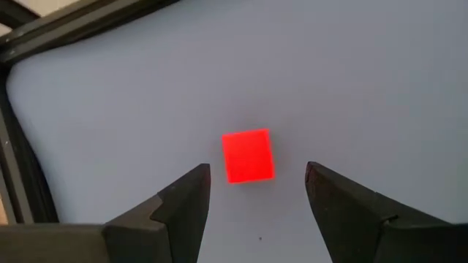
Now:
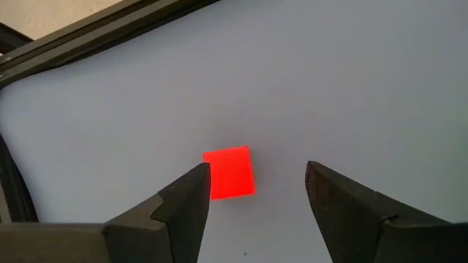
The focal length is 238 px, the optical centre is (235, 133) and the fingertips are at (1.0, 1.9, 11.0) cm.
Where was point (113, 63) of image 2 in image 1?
[120, 44]
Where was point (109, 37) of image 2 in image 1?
[115, 16]
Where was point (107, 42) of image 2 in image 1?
[114, 20]
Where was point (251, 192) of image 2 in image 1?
[270, 176]
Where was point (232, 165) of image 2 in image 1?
[251, 149]
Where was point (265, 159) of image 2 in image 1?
[284, 144]
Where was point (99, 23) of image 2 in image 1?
[105, 0]
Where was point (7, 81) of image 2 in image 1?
[18, 58]
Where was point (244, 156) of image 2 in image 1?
[263, 140]
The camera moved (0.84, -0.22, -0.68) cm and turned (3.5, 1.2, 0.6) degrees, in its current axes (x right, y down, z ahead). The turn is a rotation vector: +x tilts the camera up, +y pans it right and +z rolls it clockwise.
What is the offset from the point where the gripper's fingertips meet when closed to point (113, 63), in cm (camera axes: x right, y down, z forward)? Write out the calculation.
Same point in image 1: (120, 44)
Lens distortion: small
Without the rotation = (120, 44) rotated by (-3.5, -1.2, -0.6) degrees = (115, 61)
Parallax in x = 115 - 113 = 2 px, too small to triangulate
Depth by eye ≈ 18.7 cm
Right of the camera ≈ -9.7 cm
Down from the camera ≈ -5.6 cm
Offset = (right, down, depth) - fingertips = (-9.7, -5.6, 18.7) - (1.0, 1.9, 11.0) = (-10.7, -7.5, 7.7) cm
If I closed now, would that point be between the fingertips? no
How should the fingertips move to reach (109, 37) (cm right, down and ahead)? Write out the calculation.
Same point in image 1: (115, 16)
Lens distortion: small
Without the rotation = (115, 16) rotated by (-3.5, -1.2, -0.6) degrees = (111, 34)
Parallax in y = 34 - 37 = -3 px, too small to triangulate
Depth by eye ≈ 17.7 cm
Right of the camera ≈ -9.5 cm
Down from the camera ≈ -7.3 cm
Offset = (right, down, depth) - fingertips = (-9.5, -7.3, 17.7) - (1.0, 1.9, 11.0) = (-10.5, -9.2, 6.7) cm
If I closed now, would that point be between the fingertips? no
